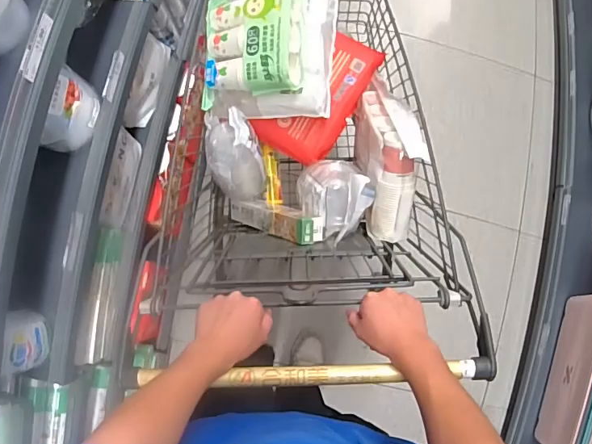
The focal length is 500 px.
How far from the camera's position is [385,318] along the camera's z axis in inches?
25.29

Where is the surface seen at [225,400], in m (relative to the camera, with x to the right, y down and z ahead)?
(-0.162, 0.410, 1.089)

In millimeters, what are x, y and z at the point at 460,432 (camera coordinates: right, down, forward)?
(174, 209, 460)

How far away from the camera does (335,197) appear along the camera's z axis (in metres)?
1.00

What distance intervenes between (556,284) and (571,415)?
43.9 cm

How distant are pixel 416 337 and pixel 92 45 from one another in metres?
0.84

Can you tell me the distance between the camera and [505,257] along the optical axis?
1643 mm

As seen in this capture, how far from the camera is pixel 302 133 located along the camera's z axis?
1.06 metres

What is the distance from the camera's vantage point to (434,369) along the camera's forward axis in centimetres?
56.2

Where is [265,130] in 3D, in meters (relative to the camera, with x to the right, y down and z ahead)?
(-0.065, -0.203, 1.089)

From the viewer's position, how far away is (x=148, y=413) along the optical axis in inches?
17.72

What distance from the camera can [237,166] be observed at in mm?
1058

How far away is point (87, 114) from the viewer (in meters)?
0.86

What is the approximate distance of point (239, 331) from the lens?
0.64m
